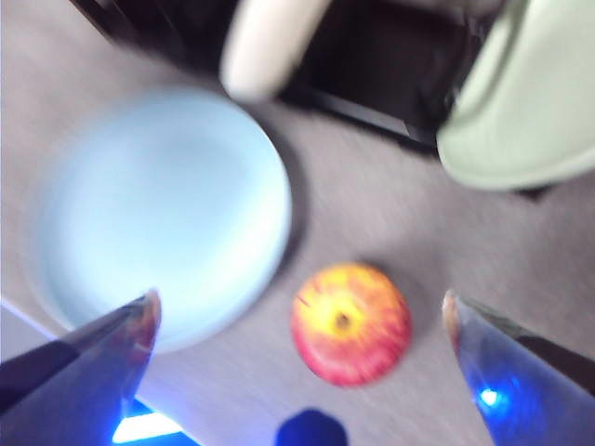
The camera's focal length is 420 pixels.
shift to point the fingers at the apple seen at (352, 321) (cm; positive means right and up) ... (+2.6, -6.1)
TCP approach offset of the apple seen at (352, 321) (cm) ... 7.8
